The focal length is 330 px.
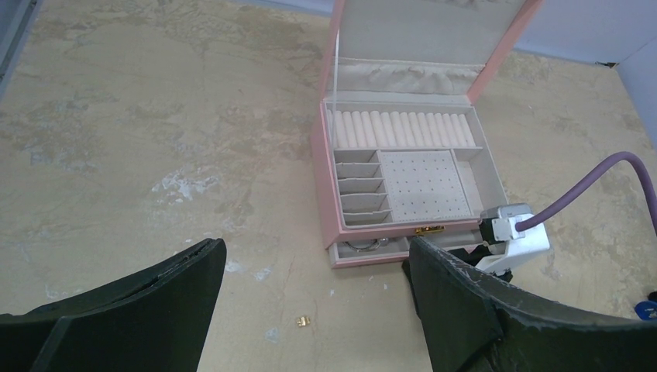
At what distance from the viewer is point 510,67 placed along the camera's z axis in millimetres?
669

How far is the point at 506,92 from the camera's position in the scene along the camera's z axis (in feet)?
2.076

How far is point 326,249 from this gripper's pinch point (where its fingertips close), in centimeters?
28.6

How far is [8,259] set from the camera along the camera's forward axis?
1.131 feet

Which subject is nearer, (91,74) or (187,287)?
(187,287)

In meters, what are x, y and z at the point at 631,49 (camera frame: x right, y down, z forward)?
(0.676, -0.315, 0.747)

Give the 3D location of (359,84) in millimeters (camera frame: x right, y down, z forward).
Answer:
(34, -134, 424)

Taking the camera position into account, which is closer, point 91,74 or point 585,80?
point 91,74

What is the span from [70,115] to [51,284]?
0.211m

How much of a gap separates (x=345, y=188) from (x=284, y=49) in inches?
11.38

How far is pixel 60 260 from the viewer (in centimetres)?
35.5

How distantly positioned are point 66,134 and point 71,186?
0.072m

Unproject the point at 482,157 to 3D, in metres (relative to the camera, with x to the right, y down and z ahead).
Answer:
(0.201, -0.042, 0.447)

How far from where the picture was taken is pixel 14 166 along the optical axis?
1.247 ft

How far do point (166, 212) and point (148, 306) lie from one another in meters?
0.350

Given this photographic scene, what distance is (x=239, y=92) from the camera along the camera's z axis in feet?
1.611

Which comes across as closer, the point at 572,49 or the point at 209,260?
the point at 209,260

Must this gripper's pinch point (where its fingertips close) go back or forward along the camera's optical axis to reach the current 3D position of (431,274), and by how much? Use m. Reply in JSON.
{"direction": "back", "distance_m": 0.032}

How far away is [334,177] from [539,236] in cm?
20.8

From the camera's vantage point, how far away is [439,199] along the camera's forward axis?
41.4 centimetres

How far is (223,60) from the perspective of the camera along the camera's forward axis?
19.95 inches

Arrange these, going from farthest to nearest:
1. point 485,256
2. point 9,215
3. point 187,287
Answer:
point 9,215, point 485,256, point 187,287

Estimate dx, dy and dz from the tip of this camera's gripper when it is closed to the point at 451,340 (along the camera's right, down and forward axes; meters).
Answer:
(0.043, 0.020, -0.050)

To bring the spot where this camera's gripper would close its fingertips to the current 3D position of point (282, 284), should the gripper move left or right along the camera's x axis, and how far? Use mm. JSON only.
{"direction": "left", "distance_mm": 54}

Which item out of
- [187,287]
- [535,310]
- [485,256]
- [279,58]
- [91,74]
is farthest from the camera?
[279,58]

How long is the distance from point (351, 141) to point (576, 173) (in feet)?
1.481

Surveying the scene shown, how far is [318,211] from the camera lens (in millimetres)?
447
